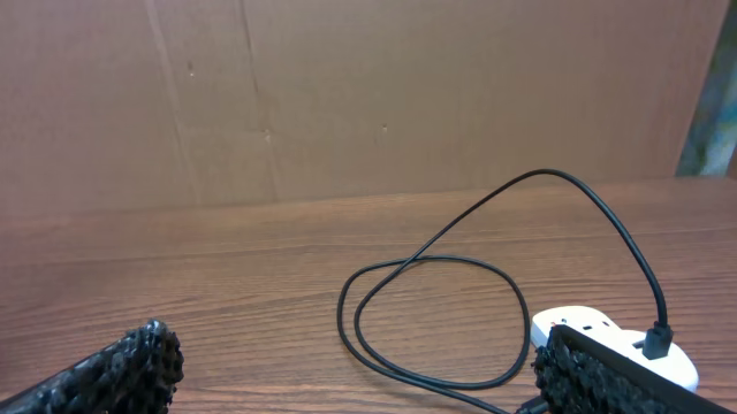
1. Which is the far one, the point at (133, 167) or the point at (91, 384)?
The point at (133, 167)
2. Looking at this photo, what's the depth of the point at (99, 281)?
0.47 meters
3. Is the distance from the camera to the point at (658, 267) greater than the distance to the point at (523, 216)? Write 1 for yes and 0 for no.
0
